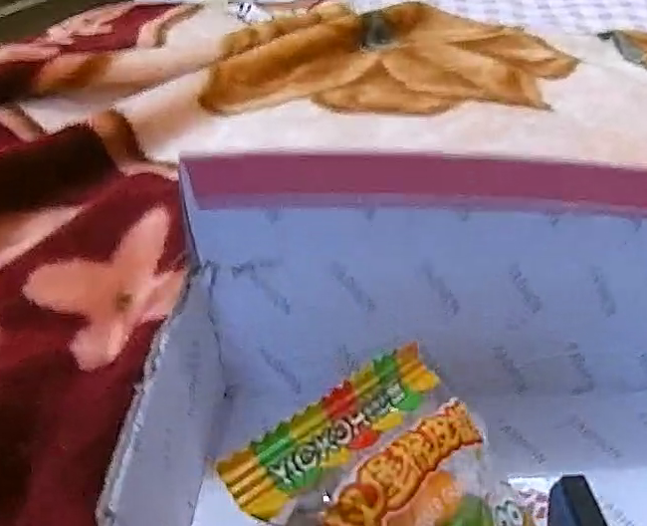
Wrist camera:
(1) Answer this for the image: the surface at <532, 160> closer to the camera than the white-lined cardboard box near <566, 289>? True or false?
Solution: true
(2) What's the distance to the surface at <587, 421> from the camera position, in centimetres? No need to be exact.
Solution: ~19 cm
